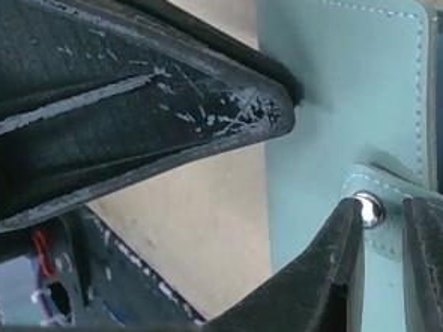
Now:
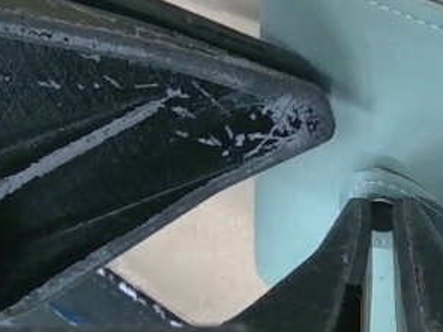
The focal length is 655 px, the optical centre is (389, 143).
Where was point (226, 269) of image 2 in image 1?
[241, 265]
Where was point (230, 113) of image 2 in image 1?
moved
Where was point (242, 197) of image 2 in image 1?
[252, 188]
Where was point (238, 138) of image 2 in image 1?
moved
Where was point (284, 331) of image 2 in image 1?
on the gripper
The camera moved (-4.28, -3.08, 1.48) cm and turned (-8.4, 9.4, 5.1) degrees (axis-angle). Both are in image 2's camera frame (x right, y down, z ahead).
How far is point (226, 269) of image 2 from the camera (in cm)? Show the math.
In image 1: (241, 265)
Lens distortion: small
With the camera's turn undone = (241, 265) rotated by (8.4, -9.4, -5.1) degrees = (134, 189)
Disparity in x = 134 − 226 = -92 px
Pixels from centre = 134 − 389 = -255 px
Depth = (focal length × move right − pixels from centre × move ahead) ÷ disparity = (655 × (-4.28) − (-255) × 1.48) ÷ (-92) = (-2803.4 − (-377.4)) ÷ (-92) = -2426 ÷ (-92) = 26.4 cm
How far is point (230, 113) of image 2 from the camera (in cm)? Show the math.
In image 1: it moved, so can't triangulate
Depth by eye ≈ 13.0 cm
